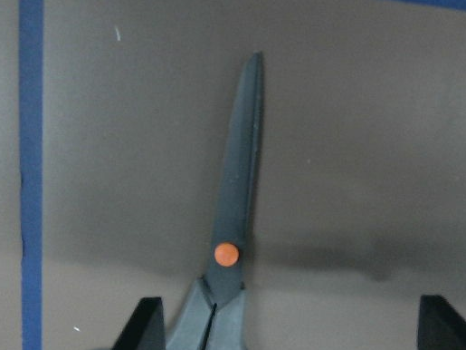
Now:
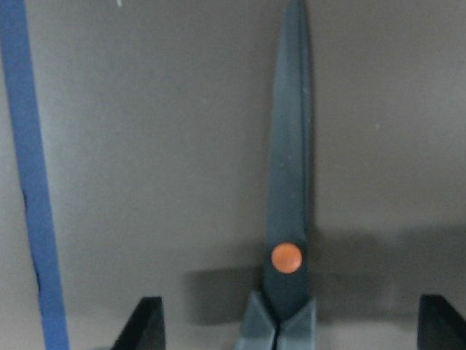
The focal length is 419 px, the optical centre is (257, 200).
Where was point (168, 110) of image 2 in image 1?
[147, 125]
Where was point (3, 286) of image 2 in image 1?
out of view
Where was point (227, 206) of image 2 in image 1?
[184, 207]
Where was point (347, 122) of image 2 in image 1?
[285, 155]
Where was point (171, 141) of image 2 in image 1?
[146, 150]
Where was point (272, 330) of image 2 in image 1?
[209, 311]
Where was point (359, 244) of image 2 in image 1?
[285, 250]
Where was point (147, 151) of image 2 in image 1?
[126, 156]
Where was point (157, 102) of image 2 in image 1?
[139, 119]
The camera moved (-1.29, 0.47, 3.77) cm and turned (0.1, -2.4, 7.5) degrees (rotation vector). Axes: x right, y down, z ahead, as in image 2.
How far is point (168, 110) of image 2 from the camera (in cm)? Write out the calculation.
Same point in image 1: (147, 125)
Lens distortion: small
With the camera's turn undone = (147, 125) rotated by (-0.1, 2.4, -7.5) degrees = (157, 140)
Disparity in y = 140 - 110 = 30 px
Pixels from centre = 140 - 200 = -60 px
Depth = (focal length * move down - pixels from centre * move ahead) / disparity = (419 * 0.47 - (-60) * 3.77) / 30 = (196.93 - (-226.2)) / 30 = 423.13 / 30 = 14.1 cm
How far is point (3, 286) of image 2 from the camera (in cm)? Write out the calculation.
Same point in image 1: out of view, so can't triangulate
Depth by eye ≈ 15.8 cm
